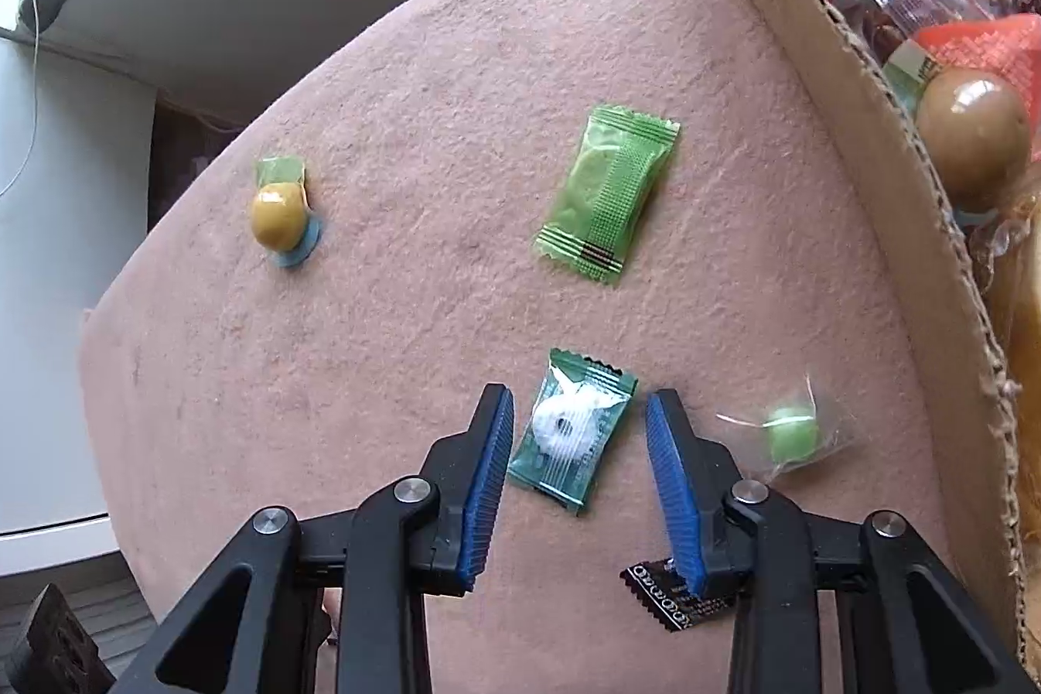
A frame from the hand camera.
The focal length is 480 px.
the yellow ball snack near column 277, row 215 ↔ the dark green candy packet near column 569, row 442 distance (inches): 5.3
farther one between the yellow ball snack and the dark green candy packet near column 569, row 442: yellow ball snack
the dark green candy packet near column 569, row 442 width estimate (inches): 0.9
the black packet near column 670, row 596 → the light green packet near column 608, row 194 length (inches): 4.6
